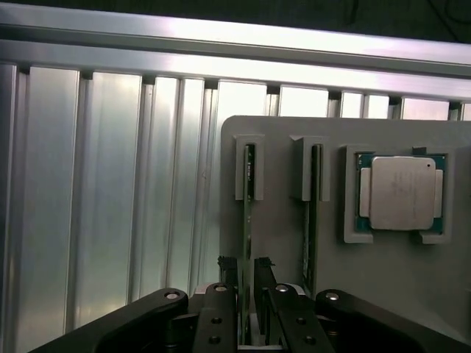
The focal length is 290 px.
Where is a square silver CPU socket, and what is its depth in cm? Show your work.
Location: (401, 179)
Edges: (401, 230), (403, 156)
Size in pixels = √((403 - 401)² + (230 - 156)²) = 74 px
Physical size ≈ 4.3 cm
Depth = focal length · physical size / size in pixels = 290 · 4.3 / 74 = 16.9 cm
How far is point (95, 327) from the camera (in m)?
0.080
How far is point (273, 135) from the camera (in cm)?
17.9
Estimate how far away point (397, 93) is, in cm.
18.6
